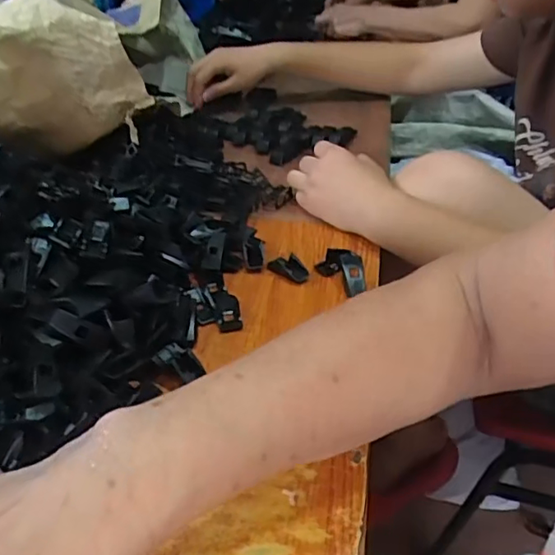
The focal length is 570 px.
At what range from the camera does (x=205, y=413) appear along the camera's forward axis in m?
0.247

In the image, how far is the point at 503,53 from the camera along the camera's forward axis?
843mm

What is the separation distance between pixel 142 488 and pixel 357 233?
0.385m

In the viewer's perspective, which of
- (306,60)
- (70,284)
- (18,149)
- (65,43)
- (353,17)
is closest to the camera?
(70,284)

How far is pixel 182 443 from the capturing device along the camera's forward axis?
236 mm

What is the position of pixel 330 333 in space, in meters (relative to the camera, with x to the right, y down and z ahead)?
(0.027, 0.028, 0.289)

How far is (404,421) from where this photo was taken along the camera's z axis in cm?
30.1

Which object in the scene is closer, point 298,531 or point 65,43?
point 298,531

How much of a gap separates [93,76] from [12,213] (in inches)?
9.81

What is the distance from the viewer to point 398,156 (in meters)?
1.140

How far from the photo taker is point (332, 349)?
0.283 metres

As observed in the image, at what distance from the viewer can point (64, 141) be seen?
694mm

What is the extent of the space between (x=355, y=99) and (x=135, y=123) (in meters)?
0.438

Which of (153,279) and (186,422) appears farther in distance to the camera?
(153,279)

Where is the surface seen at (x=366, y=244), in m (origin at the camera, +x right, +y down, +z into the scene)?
(0.084, -0.031, 0.542)

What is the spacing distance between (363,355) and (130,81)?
1.523ft

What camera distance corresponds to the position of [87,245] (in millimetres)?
457

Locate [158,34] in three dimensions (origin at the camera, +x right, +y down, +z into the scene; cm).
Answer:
(-21.1, -43.0, 101.6)

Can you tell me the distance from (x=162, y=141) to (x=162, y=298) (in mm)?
289

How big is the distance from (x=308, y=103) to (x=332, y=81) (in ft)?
0.205

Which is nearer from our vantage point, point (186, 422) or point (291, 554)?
point (186, 422)

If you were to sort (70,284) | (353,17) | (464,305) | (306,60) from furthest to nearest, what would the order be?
(353,17) > (306,60) > (70,284) > (464,305)

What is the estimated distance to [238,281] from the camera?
1.663 feet
